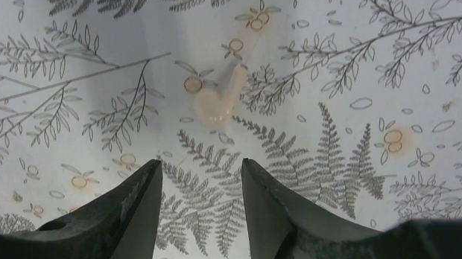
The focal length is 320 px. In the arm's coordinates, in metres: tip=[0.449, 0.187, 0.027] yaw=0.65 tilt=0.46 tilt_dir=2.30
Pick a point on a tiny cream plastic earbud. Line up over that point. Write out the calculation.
Tiny cream plastic earbud: pixel (214, 106)
Spot straight below the gripper: (203, 143)
Gap right in the picture ≈ 0.006 m
Gap up in the picture ≈ 0.022 m
Picture right, in the arm's axes = (cos(yaw), sin(yaw)) = (cos(0.65), sin(0.65)) = (0.796, 0.605)
Picture up, in the arm's axes = (-sin(yaw), cos(yaw)) = (-0.605, 0.796)
Move = gap right × picture right + gap up × picture up = 0.006 × (0.796, 0.605) + 0.022 × (-0.605, 0.796) = (-0.009, 0.021) m
Target = tip + move = (0.449, 0.187) + (-0.009, 0.021) = (0.440, 0.208) m
Length of the move = √((-0.009)² + 0.021²) = 0.023 m
Lined up before the move (within 0.02 m)? 0.023 ≥ 0.02, so no
